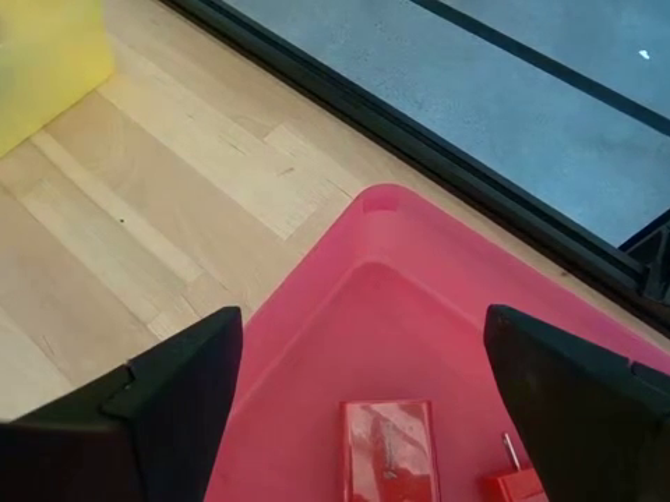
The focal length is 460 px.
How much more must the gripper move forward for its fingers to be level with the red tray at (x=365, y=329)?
That'd be 13.6 centimeters.
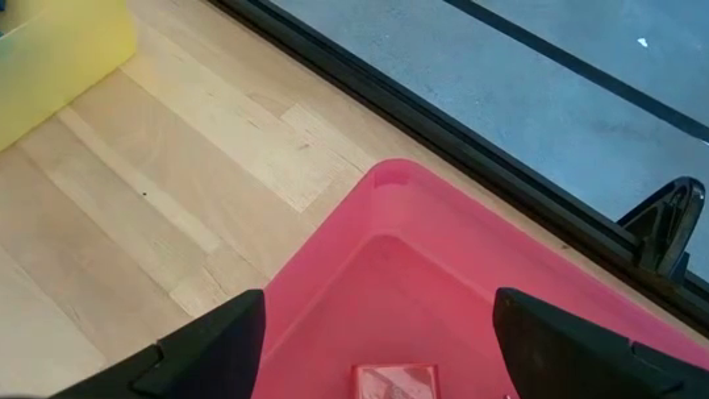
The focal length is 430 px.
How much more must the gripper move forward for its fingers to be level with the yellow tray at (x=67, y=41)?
That'd be 21.6 centimeters.
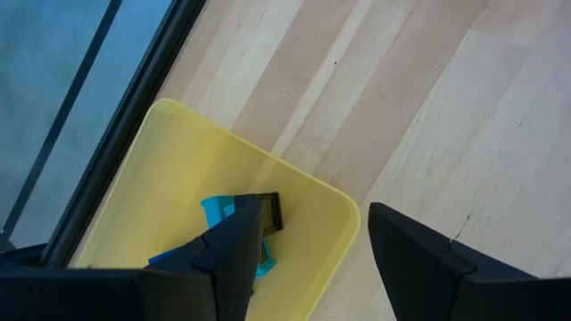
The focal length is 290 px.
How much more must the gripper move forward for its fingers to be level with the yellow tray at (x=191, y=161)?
That'd be 18.1 centimeters.
